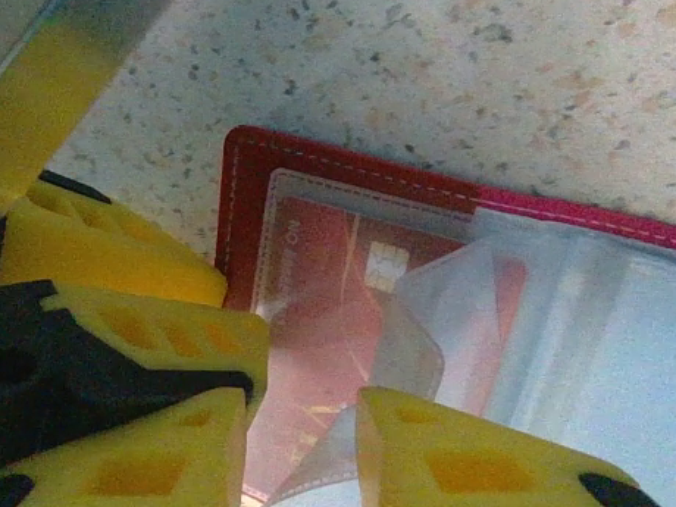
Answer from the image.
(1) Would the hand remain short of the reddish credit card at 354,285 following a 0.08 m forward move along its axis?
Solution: no
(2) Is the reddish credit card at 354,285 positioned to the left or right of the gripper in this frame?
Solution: right
